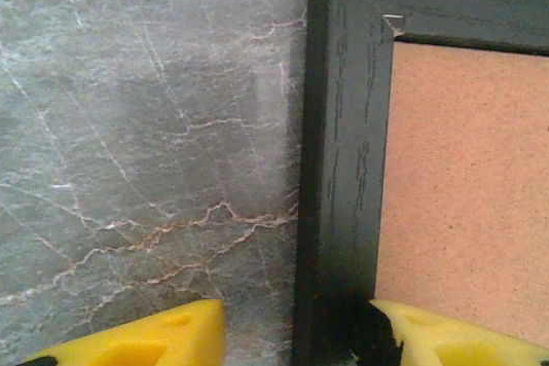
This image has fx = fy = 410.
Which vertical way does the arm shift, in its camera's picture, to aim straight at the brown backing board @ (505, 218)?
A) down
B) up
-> B
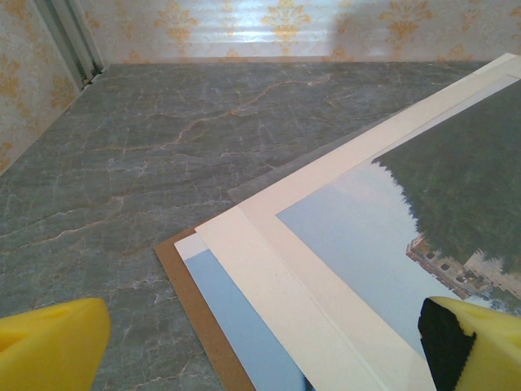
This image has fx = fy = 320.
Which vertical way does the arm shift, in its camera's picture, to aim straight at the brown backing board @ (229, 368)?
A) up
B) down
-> B
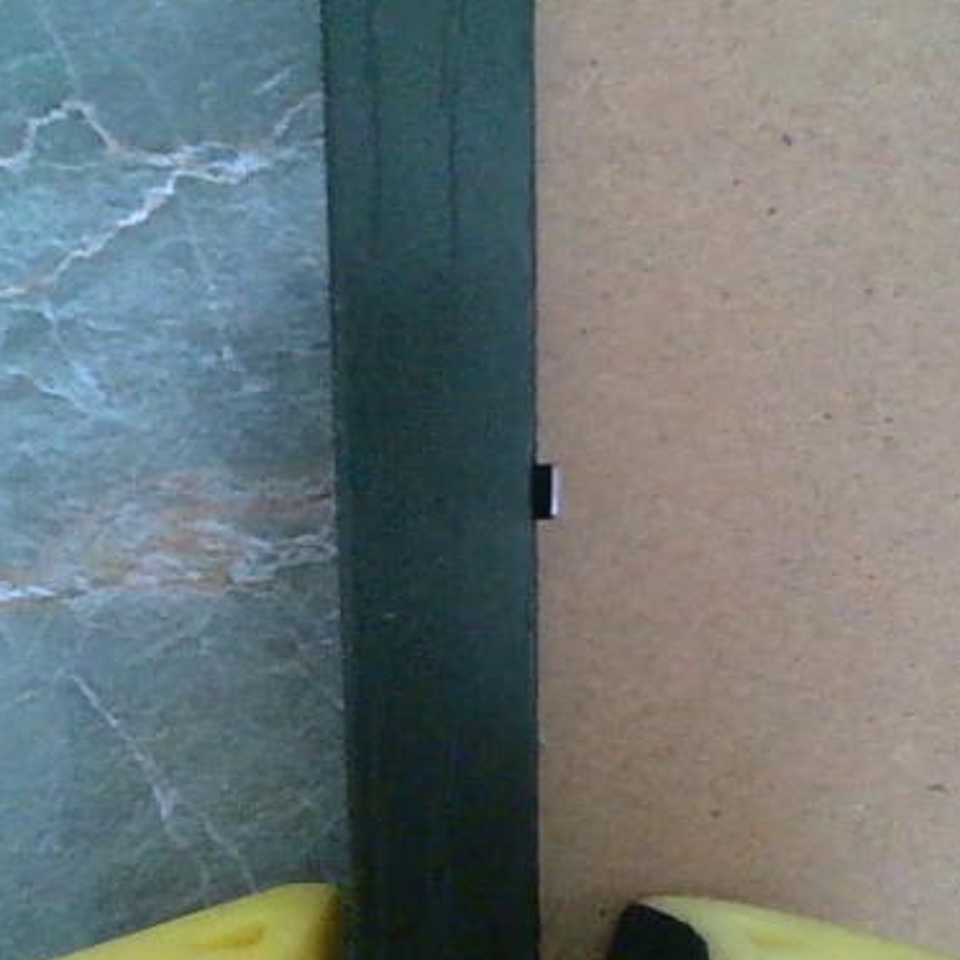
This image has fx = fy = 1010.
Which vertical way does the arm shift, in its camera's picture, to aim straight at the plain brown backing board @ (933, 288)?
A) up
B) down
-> A
